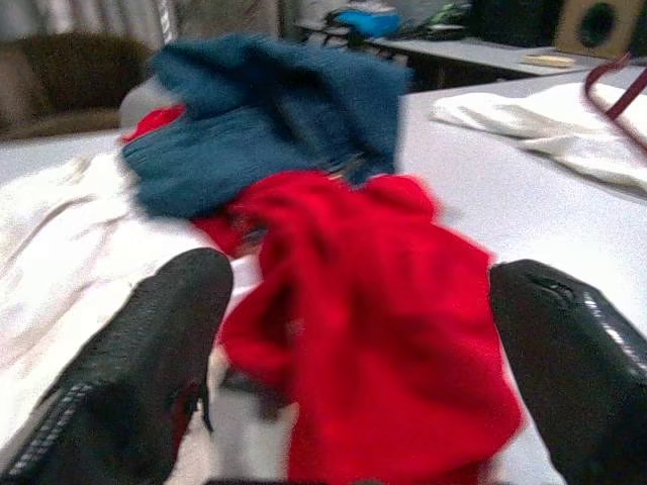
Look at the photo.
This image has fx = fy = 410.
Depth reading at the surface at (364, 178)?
0.340 m

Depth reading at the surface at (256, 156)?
0.322 m

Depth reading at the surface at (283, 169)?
0.319 m

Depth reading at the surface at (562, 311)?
0.072 m

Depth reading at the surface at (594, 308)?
0.070 m

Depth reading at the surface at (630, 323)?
0.067 m

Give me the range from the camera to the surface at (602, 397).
0.062 m

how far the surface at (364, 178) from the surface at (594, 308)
0.279 m

